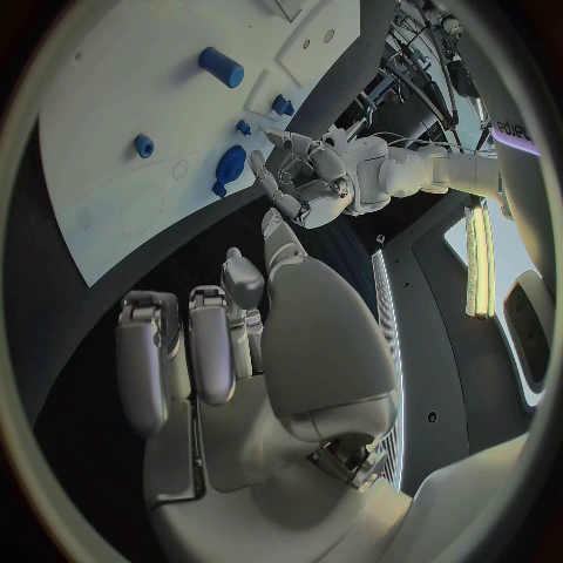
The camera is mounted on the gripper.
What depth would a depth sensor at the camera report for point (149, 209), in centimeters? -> 14.8 centimetres.
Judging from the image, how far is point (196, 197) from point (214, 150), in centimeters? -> Roughly 7.2 centimetres.
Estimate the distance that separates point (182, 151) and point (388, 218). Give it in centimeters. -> Around 291.2 centimetres, point to point.
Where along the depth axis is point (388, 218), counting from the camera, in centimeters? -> The camera is 216.9 centimetres from point (388, 218).
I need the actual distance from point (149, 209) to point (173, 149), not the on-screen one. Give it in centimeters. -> It comes to 6.8 centimetres.
